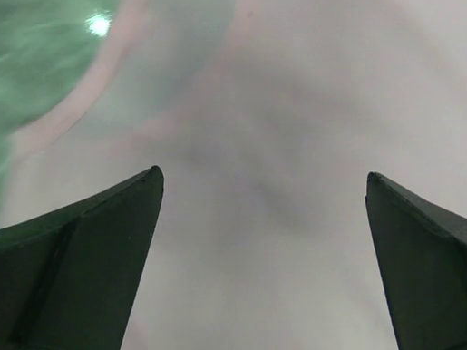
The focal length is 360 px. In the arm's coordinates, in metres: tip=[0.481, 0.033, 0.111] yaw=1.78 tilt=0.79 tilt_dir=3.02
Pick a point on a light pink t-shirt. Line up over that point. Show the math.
Light pink t-shirt: at (301, 54)
Going straight down, the gripper lands at: (225, 143)
Gap right in the image ≈ 0.052 m
Gap up in the image ≈ 0.060 m
Image right, in the arm's axes = (cos(yaw), sin(yaw)) = (cos(1.78), sin(1.78)) = (-0.208, 0.978)
Image up, in the arm's axes = (-sin(yaw), cos(yaw)) = (-0.978, -0.208)
Move = gap right · image right + gap up · image up = 0.052 · (-0.208, 0.978) + 0.060 · (-0.978, -0.208) = (-0.069, 0.038) m
Goal = tip + move = (0.481, 0.033) + (-0.069, 0.038) = (0.412, 0.071) m
Distance to move = √((-0.069)² + 0.038²) = 0.079 m
Lined up before the move (within 0.02 m)? 0.079 ≥ 0.02, so no
